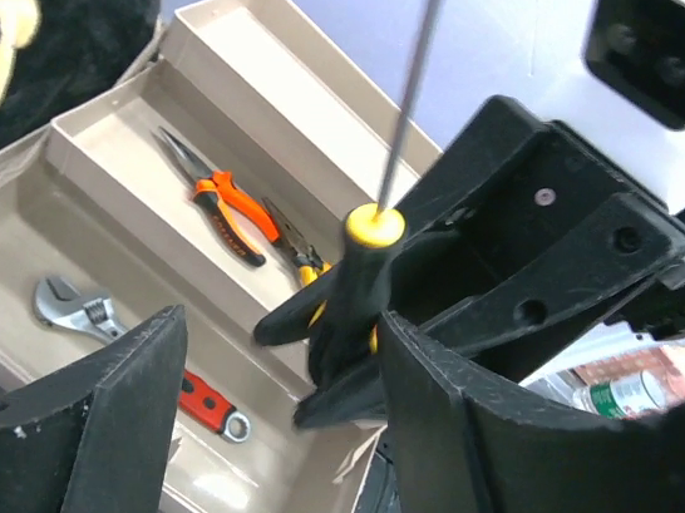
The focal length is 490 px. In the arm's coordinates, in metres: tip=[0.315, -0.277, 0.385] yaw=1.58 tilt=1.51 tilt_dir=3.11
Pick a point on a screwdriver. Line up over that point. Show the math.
Screwdriver: pixel (375, 227)
Going straight down, the gripper lands at: (57, 497)
Offset right in the picture ~ 0.005 m
Offset up in the picture ~ 0.010 m
Picture right, in the arm's axes = (cos(yaw), sin(yaw)) = (cos(1.58), sin(1.58)) = (-0.009, 1.000)
Picture up, in the arm's axes = (-sin(yaw), cos(yaw)) = (-1.000, -0.009)
Move = offset right * picture right + offset up * picture up = 0.005 * (-0.009, 1.000) + 0.010 * (-1.000, -0.009) = (-0.010, 0.005) m
Target = tip + move = (0.315, -0.277) + (-0.010, 0.005) = (0.305, -0.272) m
Distance to move = sqrt((-0.010)**2 + 0.005**2) = 0.011 m
Already lined up (within 0.02 m)? 0.011 < 0.02, so yes
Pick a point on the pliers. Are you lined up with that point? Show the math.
Pliers: pixel (291, 241)
Going straight down, the gripper lands at: (57, 497)
Offset right in the picture ~ 0.134 m
Offset up in the picture ~ 0.221 m
Picture right, in the arm's axes = (cos(yaw), sin(yaw)) = (cos(1.58), sin(1.58)) = (-0.009, 1.000)
Picture up, in the arm's axes = (-sin(yaw), cos(yaw)) = (-1.000, -0.009)
Move = offset right * picture right + offset up * picture up = 0.134 * (-0.009, 1.000) + 0.221 * (-1.000, -0.009) = (-0.222, 0.132) m
Target = tip + move = (0.315, -0.277) + (-0.222, 0.132) = (0.093, -0.145) m
Distance to move = sqrt((-0.222)**2 + 0.132**2) = 0.258 m
Lined up (within 0.02 m)? 0.258 >= 0.02, so no
